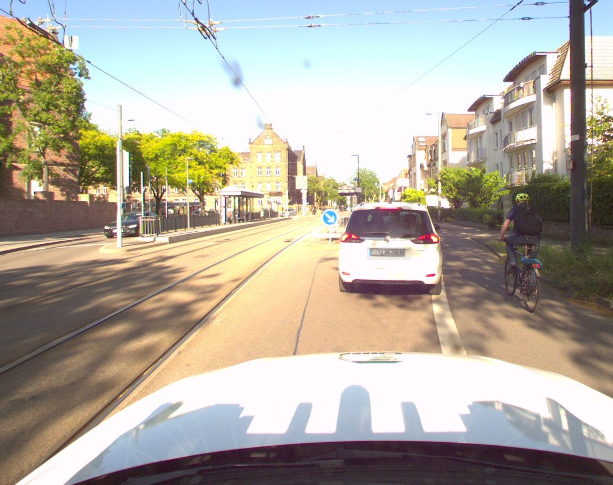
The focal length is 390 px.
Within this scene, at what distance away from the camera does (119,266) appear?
12043mm

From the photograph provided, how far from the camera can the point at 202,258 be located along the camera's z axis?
12.9 m

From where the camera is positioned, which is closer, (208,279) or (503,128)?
(208,279)

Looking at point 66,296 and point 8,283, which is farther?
point 8,283

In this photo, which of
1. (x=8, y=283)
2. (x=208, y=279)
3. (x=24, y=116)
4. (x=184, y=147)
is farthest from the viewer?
(x=184, y=147)

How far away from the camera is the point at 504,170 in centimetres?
2858

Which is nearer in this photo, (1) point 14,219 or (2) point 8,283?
(2) point 8,283

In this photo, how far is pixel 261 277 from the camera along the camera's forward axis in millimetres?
8993

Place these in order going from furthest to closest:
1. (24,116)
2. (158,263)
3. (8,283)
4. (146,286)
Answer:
(24,116) > (158,263) > (8,283) > (146,286)

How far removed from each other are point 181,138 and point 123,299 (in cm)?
5328

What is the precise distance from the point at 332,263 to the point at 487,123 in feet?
92.5

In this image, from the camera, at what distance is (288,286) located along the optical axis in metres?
7.80

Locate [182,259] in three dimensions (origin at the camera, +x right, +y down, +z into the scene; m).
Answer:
(-3.70, 0.48, 12.89)

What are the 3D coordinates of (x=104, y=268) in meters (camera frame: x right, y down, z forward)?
(-5.32, 0.64, 11.59)

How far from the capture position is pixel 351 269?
6.45 m

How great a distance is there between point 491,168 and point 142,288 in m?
31.2

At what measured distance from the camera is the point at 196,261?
40.2 feet

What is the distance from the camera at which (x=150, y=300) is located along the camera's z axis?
7.31m

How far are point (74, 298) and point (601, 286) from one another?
899 cm

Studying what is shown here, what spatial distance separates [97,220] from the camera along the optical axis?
3408cm

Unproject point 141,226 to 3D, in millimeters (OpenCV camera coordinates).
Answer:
(-7336, -817, 19156)

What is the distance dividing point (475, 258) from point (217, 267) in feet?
24.0

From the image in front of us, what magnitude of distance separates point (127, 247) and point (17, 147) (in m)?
30.2
